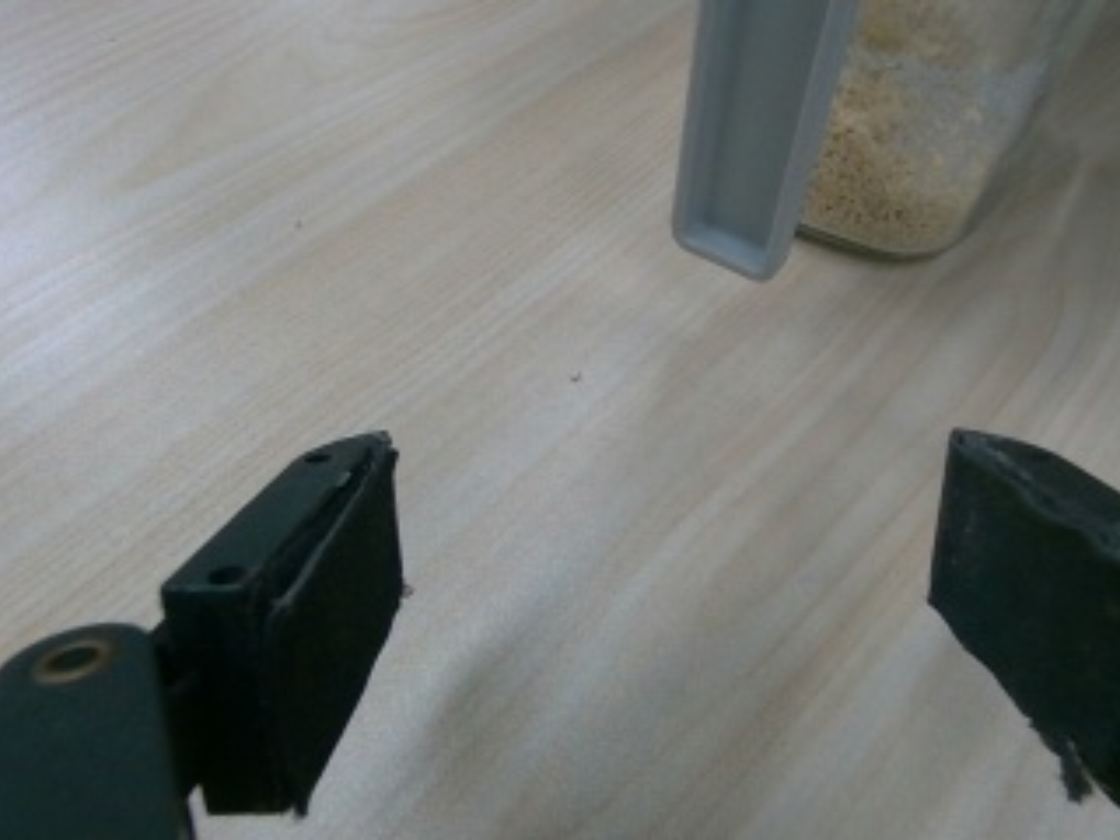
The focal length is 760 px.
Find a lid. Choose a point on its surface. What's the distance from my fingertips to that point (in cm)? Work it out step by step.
Where the fingertips would meet: at (674, 470), depth ≈ 11.4 cm
Lid: at (771, 43), depth ≈ 11.1 cm
Forward = object depth - fingertip depth = 11.1 - 11.4 = -0.3 cm
Right of the fingertips ≈ 1.4 cm
Down from the fingertips ≈ -6.3 cm
Total distance = √(forward² + right² + down²) = √((-0.3)² + 1.4² + (-6.3)²) = 6.5 cm
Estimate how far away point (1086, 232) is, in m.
0.179
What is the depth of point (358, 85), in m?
0.213
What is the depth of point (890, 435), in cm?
14.8
